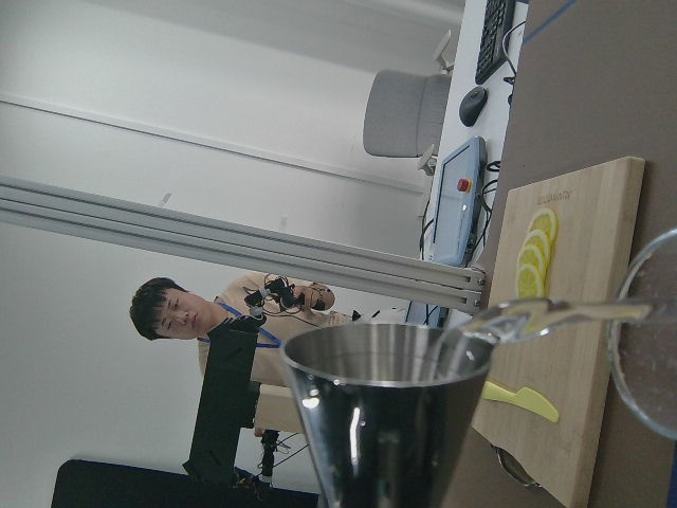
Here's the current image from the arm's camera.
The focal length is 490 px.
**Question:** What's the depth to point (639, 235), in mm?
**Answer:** Roughly 440 mm

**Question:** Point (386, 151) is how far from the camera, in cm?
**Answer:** Roughly 223 cm

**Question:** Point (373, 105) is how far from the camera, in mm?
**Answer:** Roughly 2262 mm

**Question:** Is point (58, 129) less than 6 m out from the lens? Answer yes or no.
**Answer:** Yes

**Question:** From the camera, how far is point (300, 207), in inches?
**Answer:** Roughly 105 in

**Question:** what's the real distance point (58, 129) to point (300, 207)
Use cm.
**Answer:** Roughly 129 cm

